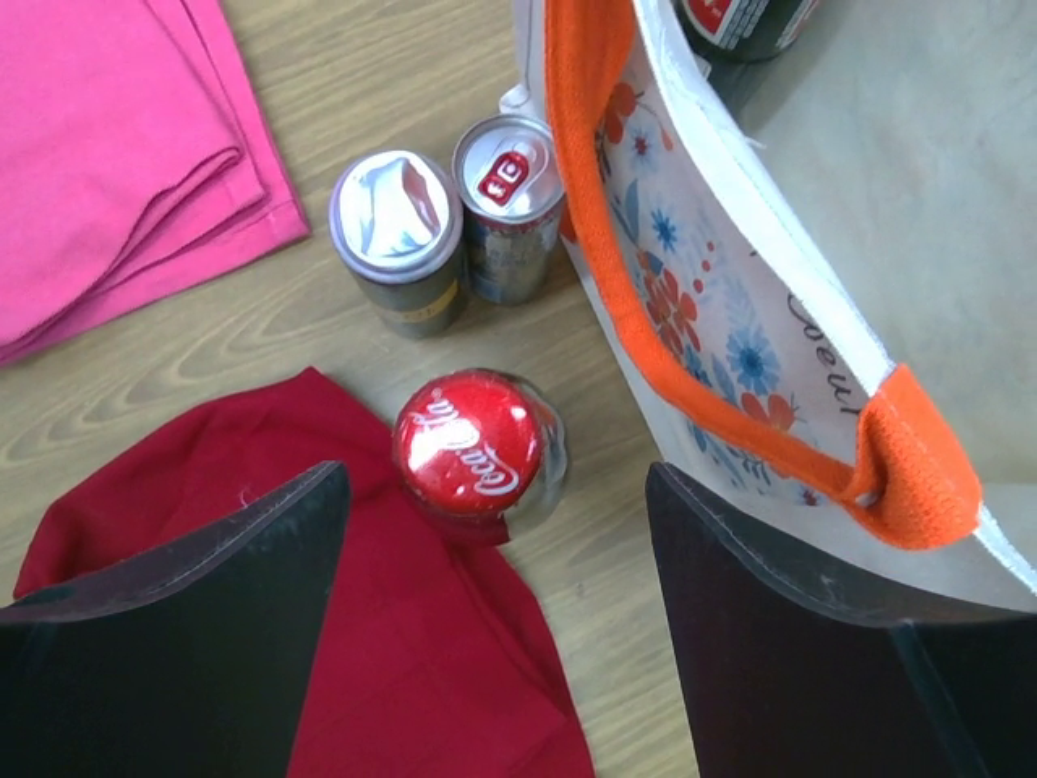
front-most of the bag at pixel (x=765, y=384), the red cap at pixel (x=465, y=438):
the red cap
front-most of the dark can at pixel (x=506, y=169), the orange strap at pixel (x=913, y=490):
the orange strap
width (the dark can at pixel (x=506, y=169)):
4.2 cm
width across the red cap at pixel (x=465, y=438):
2.6 cm
